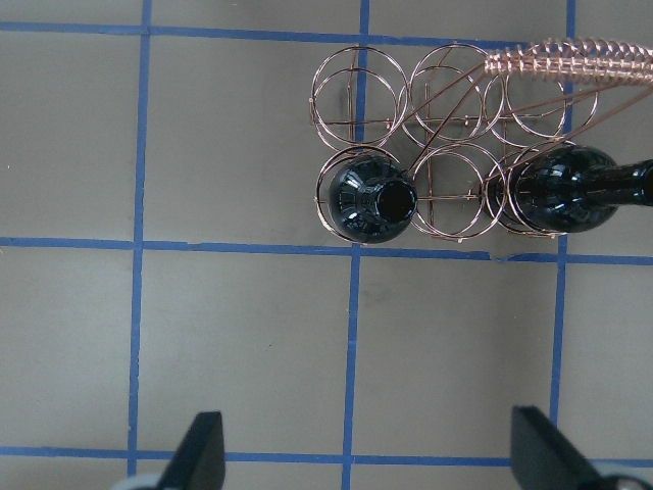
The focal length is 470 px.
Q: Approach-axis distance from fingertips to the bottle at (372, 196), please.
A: 13.7 centimetres ahead.
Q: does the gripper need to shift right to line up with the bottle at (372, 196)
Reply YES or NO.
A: YES
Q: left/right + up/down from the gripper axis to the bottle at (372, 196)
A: It's 1.5 centimetres right and 7.6 centimetres up.
